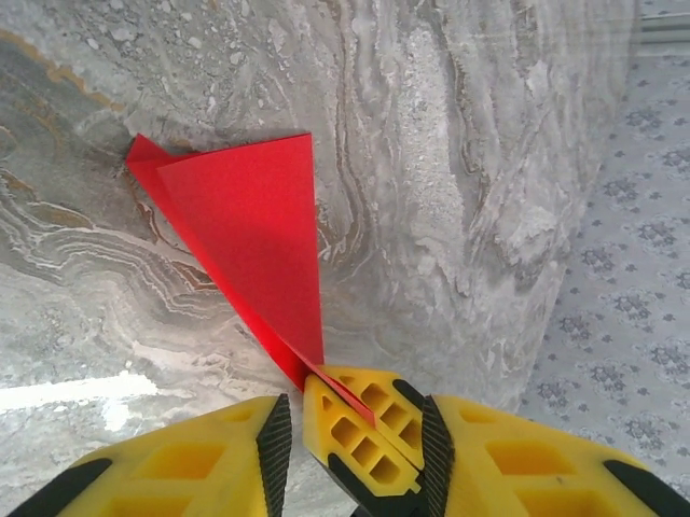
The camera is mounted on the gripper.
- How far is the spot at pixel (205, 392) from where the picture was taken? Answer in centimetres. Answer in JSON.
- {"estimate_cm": 18}
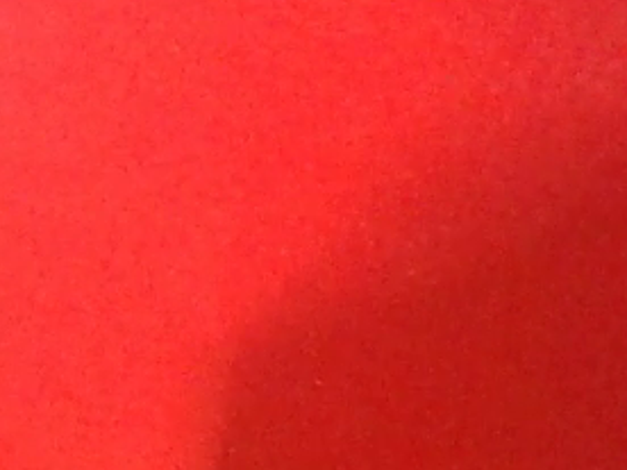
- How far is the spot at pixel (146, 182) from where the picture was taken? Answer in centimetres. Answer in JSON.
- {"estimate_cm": 9}
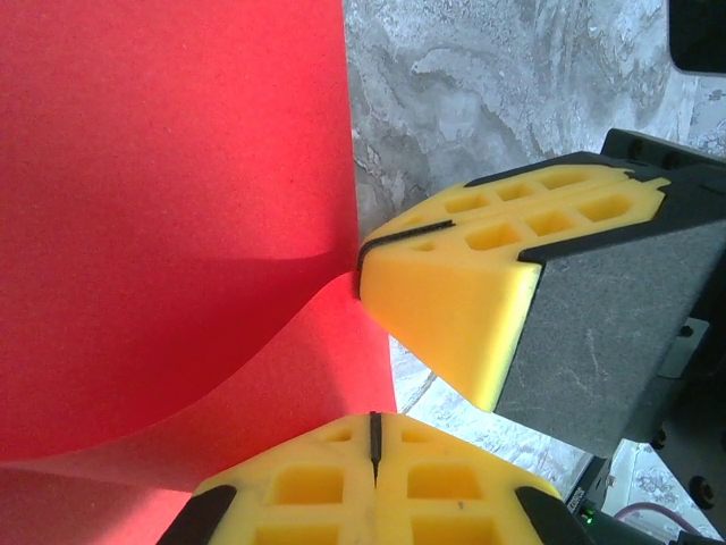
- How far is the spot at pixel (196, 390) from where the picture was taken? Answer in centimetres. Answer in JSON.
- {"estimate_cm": 9}
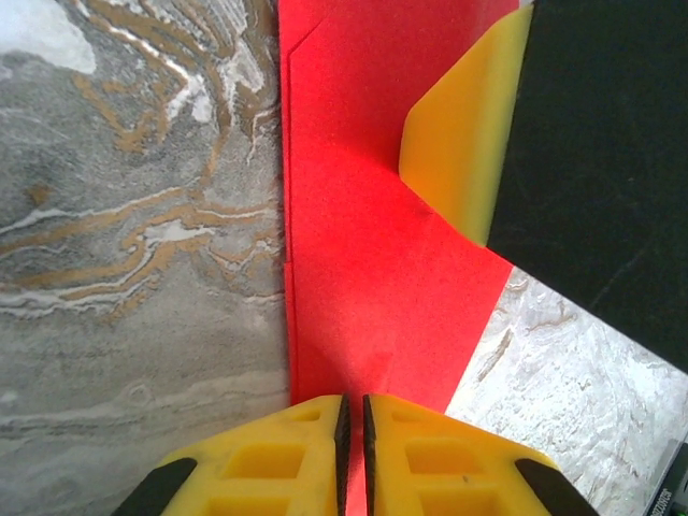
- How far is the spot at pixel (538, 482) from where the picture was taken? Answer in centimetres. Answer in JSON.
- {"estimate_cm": 6}
